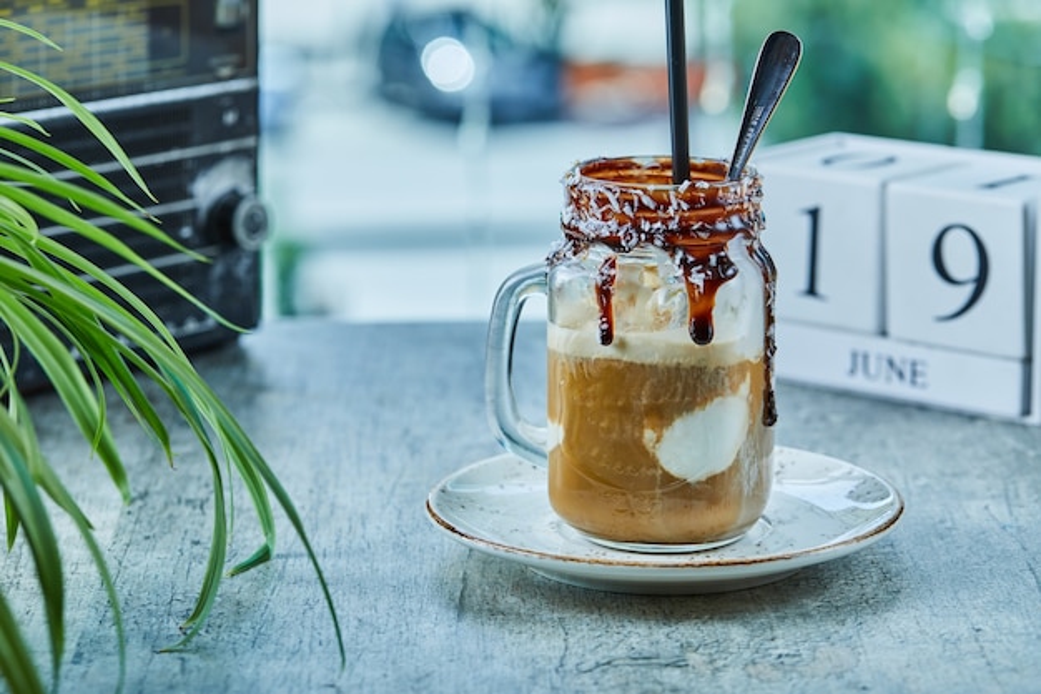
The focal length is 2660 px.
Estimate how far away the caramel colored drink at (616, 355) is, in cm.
76.8
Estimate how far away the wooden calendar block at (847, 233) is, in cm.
102.0
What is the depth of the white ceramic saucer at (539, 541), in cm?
80.2
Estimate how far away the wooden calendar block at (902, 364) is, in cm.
100.5
